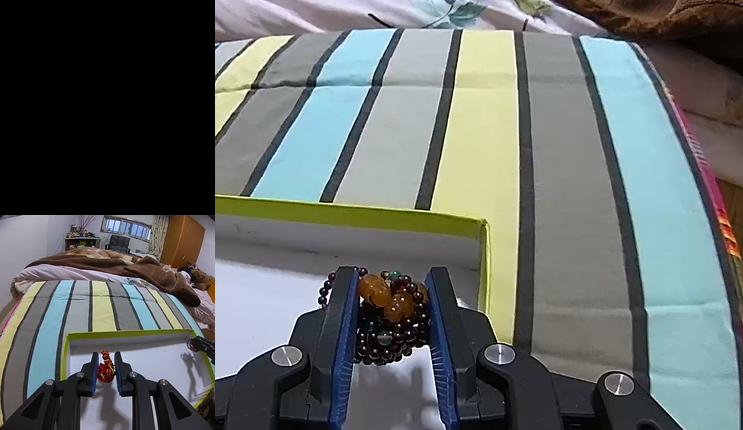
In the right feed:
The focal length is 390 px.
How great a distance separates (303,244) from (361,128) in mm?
94

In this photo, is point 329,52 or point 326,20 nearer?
point 329,52

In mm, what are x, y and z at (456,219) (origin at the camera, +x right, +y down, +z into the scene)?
(-8, 2, 150)

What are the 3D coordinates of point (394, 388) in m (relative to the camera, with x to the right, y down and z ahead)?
(-0.029, 0.067, 0.138)

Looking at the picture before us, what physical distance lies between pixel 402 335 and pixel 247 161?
0.172 meters

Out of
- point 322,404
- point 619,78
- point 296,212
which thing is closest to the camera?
point 322,404

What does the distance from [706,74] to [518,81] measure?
28.8 cm

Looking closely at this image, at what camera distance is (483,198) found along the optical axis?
201mm

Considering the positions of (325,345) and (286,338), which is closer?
(325,345)

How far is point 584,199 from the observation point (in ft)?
0.659

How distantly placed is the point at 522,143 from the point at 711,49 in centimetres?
31.6

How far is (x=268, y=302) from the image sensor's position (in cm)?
15.5

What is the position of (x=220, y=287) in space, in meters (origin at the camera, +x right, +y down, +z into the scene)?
(-0.120, 0.038, 0.156)

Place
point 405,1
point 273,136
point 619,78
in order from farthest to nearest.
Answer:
1. point 405,1
2. point 619,78
3. point 273,136

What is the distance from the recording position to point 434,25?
42.1cm

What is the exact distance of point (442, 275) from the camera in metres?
0.115

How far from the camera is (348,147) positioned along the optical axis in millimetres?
223

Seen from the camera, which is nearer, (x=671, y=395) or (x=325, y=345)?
(x=325, y=345)

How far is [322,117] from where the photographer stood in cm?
23.9

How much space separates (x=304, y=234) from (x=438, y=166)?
83mm

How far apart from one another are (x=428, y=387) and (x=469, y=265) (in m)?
0.052

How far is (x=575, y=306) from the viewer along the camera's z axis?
0.538 feet

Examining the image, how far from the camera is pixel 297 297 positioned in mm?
158
